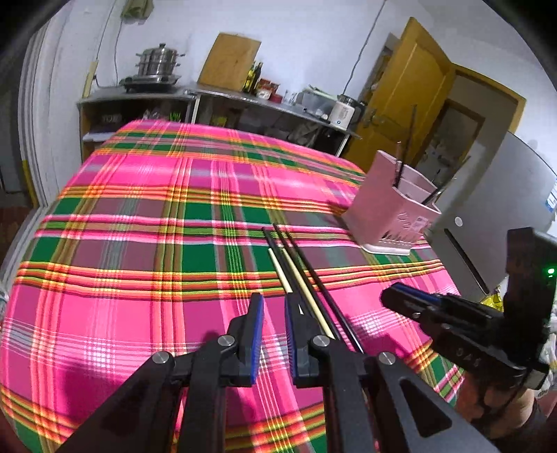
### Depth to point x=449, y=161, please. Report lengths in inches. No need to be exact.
Its depth is about 110 in.

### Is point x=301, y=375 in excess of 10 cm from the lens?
No.

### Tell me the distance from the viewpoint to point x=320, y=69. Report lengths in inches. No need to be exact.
Maybe 49 in.

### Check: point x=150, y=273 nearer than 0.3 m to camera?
Yes.

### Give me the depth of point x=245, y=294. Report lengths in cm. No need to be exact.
Around 20 cm.

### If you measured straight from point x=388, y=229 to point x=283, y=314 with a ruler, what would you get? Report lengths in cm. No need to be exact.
That's roughly 21 cm.

